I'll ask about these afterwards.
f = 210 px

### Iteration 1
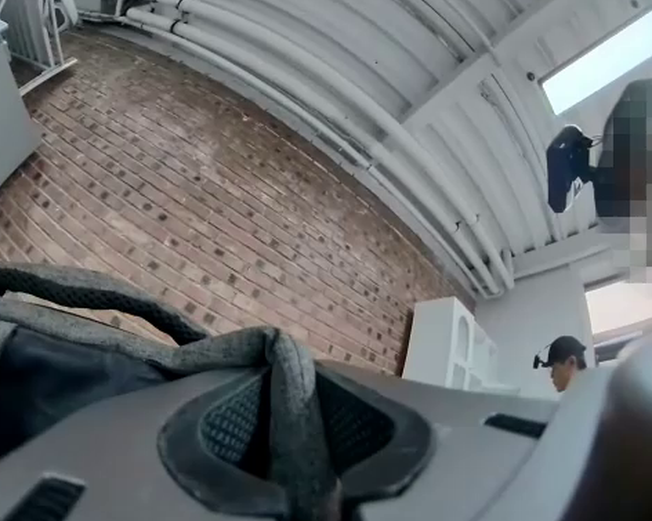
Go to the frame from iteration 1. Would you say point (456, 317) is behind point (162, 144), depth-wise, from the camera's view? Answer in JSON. {"estimate": true}
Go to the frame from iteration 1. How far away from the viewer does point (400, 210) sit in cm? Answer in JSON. {"estimate_cm": 156.7}

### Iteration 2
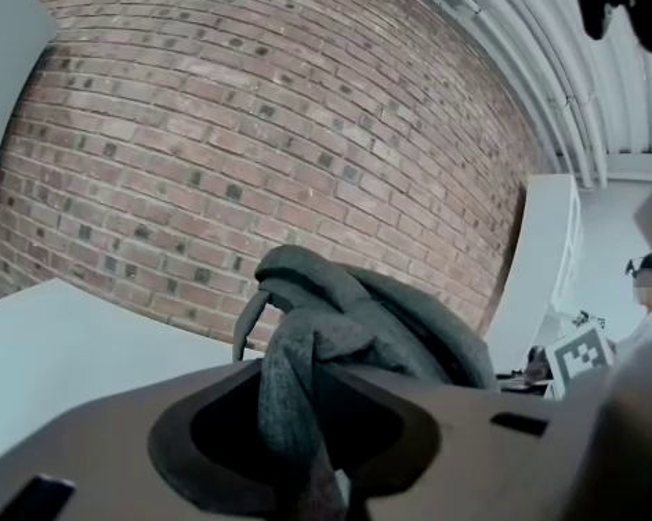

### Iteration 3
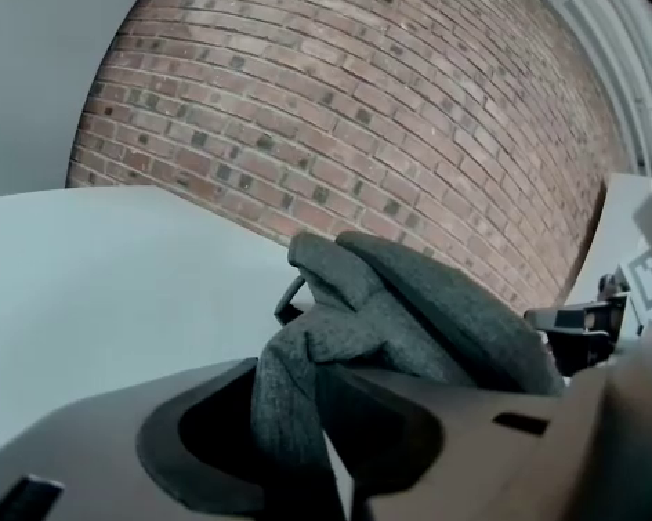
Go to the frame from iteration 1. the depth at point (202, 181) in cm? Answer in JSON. {"estimate_cm": 77.7}
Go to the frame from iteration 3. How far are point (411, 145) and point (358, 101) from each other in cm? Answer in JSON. {"estimate_cm": 18.1}
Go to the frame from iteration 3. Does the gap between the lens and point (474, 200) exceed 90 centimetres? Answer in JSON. {"estimate": false}
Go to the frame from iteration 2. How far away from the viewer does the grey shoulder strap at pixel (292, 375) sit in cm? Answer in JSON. {"estimate_cm": 8.3}
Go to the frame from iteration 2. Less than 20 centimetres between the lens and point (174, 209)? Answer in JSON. {"estimate": false}
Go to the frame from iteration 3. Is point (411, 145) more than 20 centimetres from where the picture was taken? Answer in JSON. {"estimate": true}
